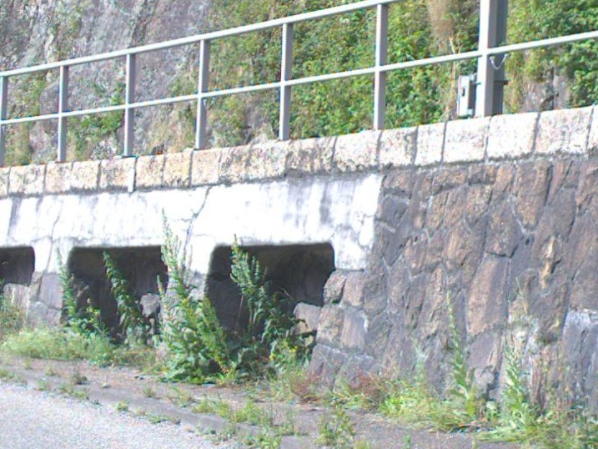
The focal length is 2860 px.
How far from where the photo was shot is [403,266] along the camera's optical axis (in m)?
21.7

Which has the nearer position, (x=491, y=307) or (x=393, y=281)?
(x=491, y=307)

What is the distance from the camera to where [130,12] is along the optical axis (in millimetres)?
50396

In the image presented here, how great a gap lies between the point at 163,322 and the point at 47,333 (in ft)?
5.20

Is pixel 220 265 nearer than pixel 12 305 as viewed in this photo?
Yes

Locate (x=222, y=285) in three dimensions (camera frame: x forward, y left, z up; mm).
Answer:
(25185, 674, -538)

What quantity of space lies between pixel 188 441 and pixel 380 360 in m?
1.94

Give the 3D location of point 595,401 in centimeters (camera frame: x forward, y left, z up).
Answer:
(1740, -180, -107)

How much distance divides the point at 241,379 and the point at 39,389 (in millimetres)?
2193

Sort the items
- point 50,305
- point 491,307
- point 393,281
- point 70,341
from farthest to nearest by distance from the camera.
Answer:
point 50,305 > point 70,341 > point 393,281 > point 491,307

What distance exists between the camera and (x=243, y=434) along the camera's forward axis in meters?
20.2

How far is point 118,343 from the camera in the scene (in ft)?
91.4

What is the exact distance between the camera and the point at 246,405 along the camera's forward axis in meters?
20.6

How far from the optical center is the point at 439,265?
830 inches

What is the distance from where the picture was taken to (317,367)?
22.7m

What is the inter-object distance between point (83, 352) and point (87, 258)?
101cm

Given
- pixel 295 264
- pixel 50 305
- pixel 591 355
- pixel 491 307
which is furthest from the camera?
pixel 50 305

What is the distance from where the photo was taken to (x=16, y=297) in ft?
106

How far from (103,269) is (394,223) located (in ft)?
24.2

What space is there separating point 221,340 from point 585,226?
6.73 metres

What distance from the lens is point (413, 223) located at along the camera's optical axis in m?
21.6

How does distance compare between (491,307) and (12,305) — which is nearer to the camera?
(491,307)

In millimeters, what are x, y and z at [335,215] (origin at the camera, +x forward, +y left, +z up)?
(23071, -295, 71)
